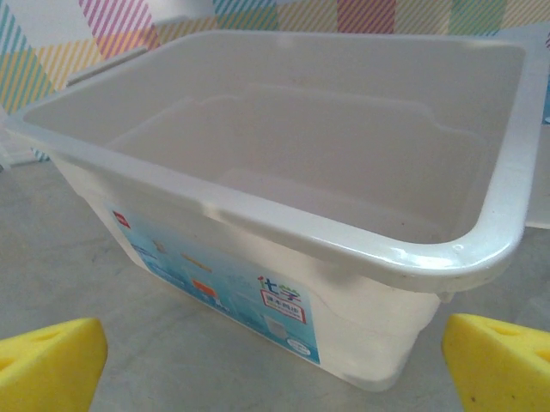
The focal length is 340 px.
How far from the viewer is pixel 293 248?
0.125 m

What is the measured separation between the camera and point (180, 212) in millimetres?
182

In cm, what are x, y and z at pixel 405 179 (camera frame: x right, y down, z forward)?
(13.3, -2.7, 33.2)

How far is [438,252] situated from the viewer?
103 mm

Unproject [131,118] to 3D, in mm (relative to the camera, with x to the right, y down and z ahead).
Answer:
(-133, -85, 322)

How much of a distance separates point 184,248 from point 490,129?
9.58 inches

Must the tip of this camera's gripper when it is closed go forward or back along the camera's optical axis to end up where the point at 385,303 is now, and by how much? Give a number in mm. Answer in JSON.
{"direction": "forward", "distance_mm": 45}

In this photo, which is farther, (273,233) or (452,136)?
(452,136)

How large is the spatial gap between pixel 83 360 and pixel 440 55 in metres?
0.292

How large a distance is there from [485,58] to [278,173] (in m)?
0.244

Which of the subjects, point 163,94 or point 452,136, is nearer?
point 452,136

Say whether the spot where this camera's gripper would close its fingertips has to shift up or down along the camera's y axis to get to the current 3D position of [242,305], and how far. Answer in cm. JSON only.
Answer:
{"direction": "down", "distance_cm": 3.5}

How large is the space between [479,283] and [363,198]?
27.9 cm

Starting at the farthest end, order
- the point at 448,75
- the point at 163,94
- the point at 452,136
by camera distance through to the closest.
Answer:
the point at 163,94 → the point at 452,136 → the point at 448,75

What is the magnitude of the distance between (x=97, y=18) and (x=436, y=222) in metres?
0.500

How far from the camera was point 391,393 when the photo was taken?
0.754 ft

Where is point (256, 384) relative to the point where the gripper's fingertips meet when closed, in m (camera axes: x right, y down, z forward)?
(-0.011, 0.095, 0.154)

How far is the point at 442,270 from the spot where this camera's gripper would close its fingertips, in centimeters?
5.2

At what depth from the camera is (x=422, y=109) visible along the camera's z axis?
0.939 ft

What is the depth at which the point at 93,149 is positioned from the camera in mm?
188

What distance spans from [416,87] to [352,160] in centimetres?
9.8

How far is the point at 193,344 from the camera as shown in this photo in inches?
10.92

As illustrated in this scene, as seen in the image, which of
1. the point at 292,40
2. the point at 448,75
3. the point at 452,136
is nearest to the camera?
the point at 448,75

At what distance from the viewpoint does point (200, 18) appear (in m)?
0.469

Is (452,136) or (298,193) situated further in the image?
(298,193)

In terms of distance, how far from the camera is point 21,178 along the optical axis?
0.527 metres

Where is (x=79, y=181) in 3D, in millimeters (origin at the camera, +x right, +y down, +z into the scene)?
(-142, -19, 249)
